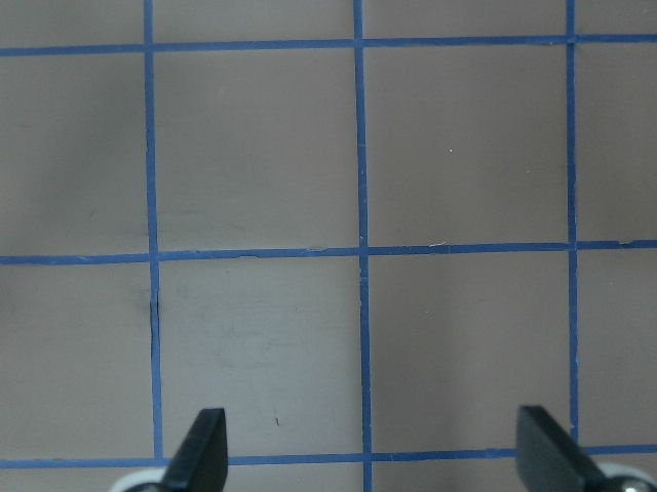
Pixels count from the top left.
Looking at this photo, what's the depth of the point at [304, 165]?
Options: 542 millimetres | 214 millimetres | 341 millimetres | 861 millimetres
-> 542 millimetres
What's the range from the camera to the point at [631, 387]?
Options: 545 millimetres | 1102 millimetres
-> 545 millimetres
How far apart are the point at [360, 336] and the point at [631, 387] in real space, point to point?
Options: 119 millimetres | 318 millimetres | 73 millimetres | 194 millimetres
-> 318 millimetres
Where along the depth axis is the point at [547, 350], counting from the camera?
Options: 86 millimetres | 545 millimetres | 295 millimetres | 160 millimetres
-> 545 millimetres
